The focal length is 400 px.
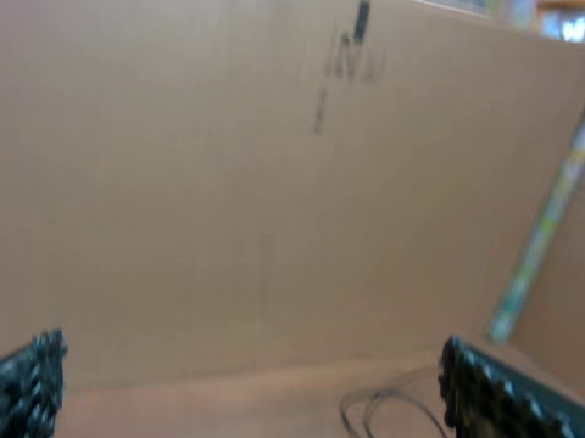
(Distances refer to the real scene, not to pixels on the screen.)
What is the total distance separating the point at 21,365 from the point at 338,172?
2.341ft

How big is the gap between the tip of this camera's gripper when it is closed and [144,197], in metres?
0.590

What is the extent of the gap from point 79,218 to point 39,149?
0.393 feet

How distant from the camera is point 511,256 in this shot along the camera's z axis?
1051 millimetres

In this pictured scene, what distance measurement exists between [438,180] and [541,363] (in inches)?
23.30

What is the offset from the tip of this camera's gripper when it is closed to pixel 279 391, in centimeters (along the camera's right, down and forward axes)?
(-1.8, 31.8, 71.0)

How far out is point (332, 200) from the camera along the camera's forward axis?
0.779 meters

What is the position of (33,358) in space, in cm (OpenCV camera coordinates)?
(-5.4, 2.9, 7.7)

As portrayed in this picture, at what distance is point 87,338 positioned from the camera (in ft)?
2.214

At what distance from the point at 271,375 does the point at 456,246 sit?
519mm

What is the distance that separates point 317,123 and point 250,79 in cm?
14.5

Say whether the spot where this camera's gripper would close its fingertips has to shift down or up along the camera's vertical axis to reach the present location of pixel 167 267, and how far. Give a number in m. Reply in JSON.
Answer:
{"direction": "down", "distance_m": 0.052}

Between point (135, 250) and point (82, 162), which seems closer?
point (82, 162)

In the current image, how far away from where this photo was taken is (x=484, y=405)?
8.4 centimetres

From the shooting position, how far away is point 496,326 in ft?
3.765

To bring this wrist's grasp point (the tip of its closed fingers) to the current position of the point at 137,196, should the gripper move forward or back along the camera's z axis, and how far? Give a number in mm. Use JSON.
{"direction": "forward", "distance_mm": 532}

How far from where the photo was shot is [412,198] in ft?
2.816

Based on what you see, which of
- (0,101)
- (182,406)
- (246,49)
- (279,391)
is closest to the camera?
(0,101)

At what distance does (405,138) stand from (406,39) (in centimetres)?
17.8

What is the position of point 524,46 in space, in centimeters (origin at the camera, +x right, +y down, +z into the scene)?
(46.4, -34.6, 83.3)

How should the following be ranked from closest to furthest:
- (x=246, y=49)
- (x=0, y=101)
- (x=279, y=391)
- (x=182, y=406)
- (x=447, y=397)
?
(x=447, y=397)
(x=0, y=101)
(x=246, y=49)
(x=182, y=406)
(x=279, y=391)

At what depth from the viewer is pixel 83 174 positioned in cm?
58.1

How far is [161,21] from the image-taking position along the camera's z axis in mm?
555

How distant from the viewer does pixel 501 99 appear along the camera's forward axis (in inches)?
33.76

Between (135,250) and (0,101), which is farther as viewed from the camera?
(135,250)

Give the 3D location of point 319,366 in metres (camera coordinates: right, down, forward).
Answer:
(0.060, 0.334, 0.898)
